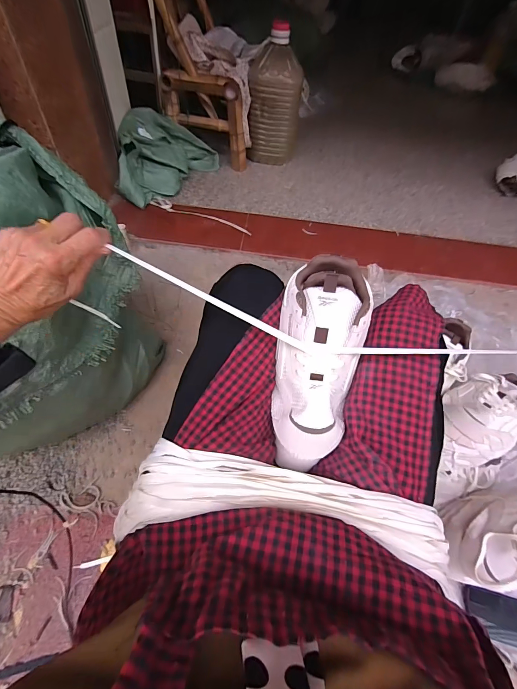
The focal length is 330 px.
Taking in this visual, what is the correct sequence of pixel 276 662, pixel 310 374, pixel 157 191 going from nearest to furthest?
pixel 276 662 < pixel 310 374 < pixel 157 191

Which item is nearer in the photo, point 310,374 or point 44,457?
point 310,374

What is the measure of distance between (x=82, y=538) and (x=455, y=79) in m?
2.670

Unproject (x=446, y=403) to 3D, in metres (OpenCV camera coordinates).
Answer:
(0.405, 0.126, 0.719)

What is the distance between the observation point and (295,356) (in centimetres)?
39.7

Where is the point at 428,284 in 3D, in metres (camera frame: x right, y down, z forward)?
(0.511, -0.181, 1.006)

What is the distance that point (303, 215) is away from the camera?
3.805 ft

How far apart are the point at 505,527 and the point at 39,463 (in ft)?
3.049

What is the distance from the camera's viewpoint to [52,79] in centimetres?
85.4

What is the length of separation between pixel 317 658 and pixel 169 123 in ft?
4.918

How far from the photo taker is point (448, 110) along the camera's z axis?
1838 mm

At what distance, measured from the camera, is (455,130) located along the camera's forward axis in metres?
1.678

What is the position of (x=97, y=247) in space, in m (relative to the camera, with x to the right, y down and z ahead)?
(-0.160, -0.096, 0.331)

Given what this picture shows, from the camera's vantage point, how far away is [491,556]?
56.3 cm

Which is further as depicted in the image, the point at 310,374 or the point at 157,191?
the point at 157,191

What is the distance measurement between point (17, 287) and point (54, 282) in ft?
0.099

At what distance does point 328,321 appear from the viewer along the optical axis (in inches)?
15.62

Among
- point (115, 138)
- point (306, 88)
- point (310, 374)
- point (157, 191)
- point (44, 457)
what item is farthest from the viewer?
point (306, 88)

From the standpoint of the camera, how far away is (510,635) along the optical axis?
0.607 meters

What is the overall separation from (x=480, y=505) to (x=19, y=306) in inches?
30.86

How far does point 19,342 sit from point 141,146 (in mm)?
927

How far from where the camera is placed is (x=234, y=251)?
1032mm

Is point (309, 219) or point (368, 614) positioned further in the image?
point (309, 219)
